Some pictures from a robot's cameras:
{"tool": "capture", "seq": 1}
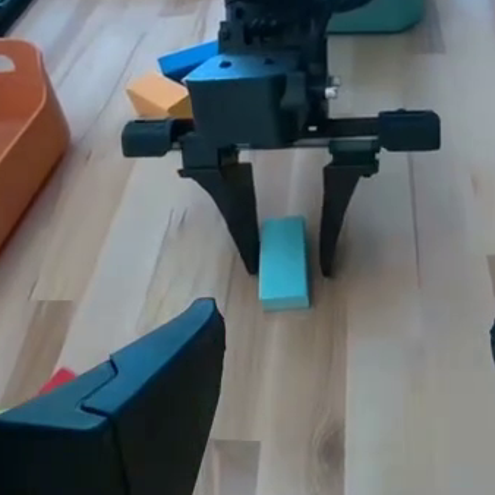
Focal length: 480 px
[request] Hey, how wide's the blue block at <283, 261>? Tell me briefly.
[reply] Looks like 3.1 cm.
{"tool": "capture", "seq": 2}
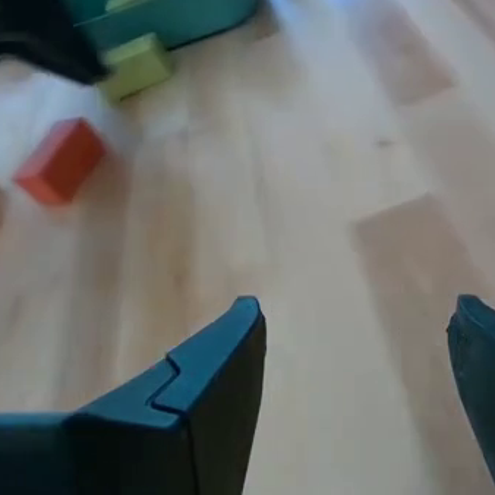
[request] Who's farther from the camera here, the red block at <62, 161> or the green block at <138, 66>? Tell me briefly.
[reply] The green block, I'd say.
